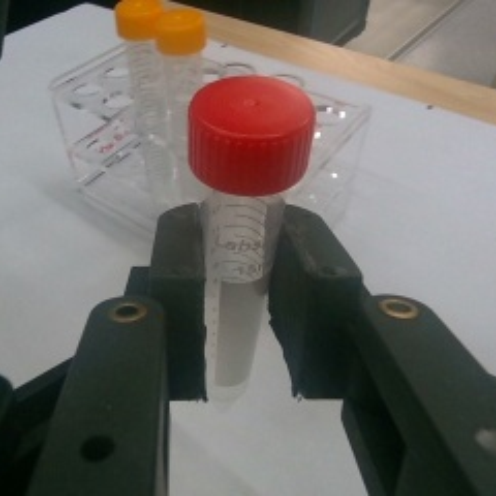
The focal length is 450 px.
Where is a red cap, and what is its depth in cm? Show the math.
Pixel: (251, 110)
Edge pixels: (189, 136), (311, 136)
Apparent span = 311 − 189 = 122 px
True span ≈ 2.0 cm
Distance = focal length × true span / apparent span = 450 × 2.0 / 122 = 7.4 cm
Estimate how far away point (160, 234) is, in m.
0.09
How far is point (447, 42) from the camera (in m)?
2.02
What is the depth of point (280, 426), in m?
0.19
